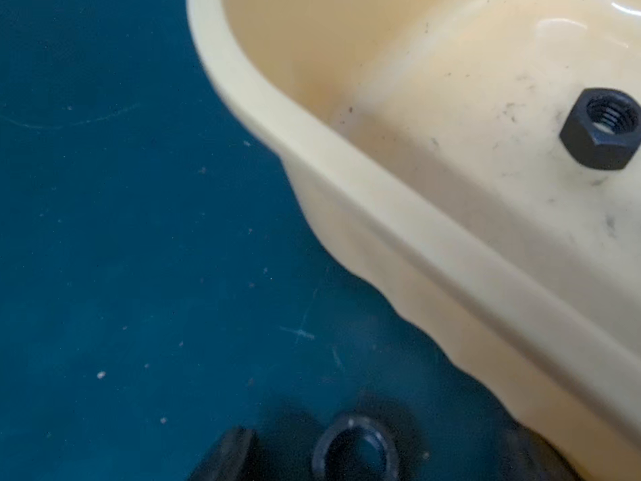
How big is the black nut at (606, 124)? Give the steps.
Actual span ≈ 2.3 cm
Edge pixels: (587, 166), (622, 92)
Span in pixels = sqrt((622 - 587)^2 + (166 - 92)^2) = 82 px
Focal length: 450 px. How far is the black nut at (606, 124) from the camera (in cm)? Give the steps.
Distance = focal length * actual span / span in pixels = 450 * 2.3 / 82 = 12.6 cm
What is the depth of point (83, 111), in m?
0.156
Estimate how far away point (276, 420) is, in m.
0.106
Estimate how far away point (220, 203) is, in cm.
13.8
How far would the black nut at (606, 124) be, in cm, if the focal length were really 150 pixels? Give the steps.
Distance = focal length * actual span / span in pixels = 150 * 2.3 / 82 = 4.2 cm
